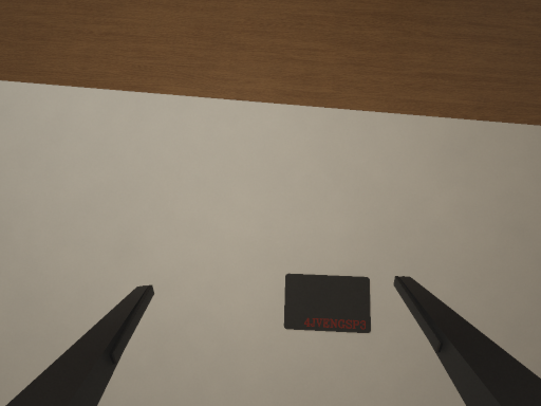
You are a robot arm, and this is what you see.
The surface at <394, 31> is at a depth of 45.0 in.
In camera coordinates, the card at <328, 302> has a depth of 11.0 in.
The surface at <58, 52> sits 46.0 in from the camera.
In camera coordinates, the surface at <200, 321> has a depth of 11.1 in.
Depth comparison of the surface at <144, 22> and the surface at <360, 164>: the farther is the surface at <144, 22>.
